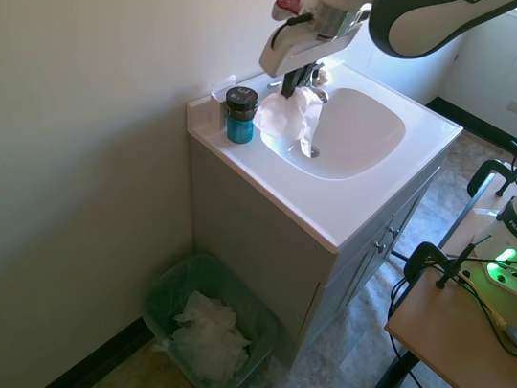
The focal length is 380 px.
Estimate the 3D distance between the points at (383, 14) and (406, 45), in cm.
4.6
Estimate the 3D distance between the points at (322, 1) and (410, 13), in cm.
14.5
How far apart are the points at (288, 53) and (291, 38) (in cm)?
2.4
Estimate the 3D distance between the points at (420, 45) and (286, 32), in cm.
18.7
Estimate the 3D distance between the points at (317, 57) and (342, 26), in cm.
9.5
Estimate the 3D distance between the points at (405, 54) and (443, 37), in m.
0.047
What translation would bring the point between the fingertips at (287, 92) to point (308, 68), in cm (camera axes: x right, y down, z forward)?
3.7, -3.4, -5.2
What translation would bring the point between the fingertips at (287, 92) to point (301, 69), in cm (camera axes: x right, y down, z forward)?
2.2, -2.8, -7.1
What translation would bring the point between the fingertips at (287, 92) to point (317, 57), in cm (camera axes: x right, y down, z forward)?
4.9, -4.5, -8.1
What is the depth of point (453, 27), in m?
0.451
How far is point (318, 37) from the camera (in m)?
0.588
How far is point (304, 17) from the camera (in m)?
0.554
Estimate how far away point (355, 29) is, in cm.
65.5
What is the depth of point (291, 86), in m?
0.695
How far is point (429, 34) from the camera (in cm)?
45.1
